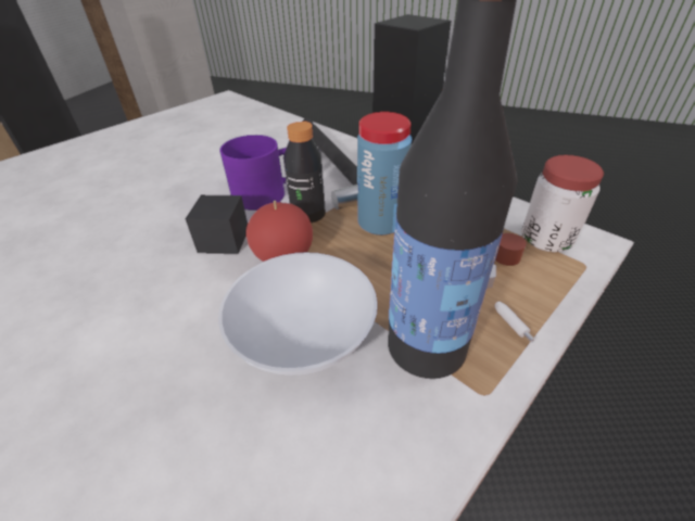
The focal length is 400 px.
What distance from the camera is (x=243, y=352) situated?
1.156 feet

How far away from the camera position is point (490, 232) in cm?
25.5

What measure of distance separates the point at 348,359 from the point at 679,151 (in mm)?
2706

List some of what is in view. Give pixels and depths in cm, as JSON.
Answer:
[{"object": "jar", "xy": [380, 169], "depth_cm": 44.9}, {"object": "bottle", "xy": [304, 172], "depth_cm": 49.0}, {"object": "cylinder", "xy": [510, 250], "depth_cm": 45.2}, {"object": "plug", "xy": [514, 321], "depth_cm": 39.2}]

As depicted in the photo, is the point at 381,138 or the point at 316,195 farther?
the point at 316,195

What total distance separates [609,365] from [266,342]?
1217 millimetres

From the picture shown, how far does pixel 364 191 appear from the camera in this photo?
0.479 meters

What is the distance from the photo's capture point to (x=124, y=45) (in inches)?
81.92

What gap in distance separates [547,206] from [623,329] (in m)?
1.129

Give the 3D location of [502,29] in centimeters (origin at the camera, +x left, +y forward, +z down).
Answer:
(-7.7, 19.7, -11.4)

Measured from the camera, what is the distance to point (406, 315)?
0.318 m

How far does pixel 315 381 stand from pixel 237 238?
0.217 meters

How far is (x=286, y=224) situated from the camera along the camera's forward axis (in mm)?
432

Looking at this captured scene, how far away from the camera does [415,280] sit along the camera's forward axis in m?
0.289

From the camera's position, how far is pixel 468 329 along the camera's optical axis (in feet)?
1.059

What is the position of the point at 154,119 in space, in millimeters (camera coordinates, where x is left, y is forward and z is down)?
(403, 834, -294)

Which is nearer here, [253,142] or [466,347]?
[466,347]

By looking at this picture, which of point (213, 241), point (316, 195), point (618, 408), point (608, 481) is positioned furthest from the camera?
point (618, 408)
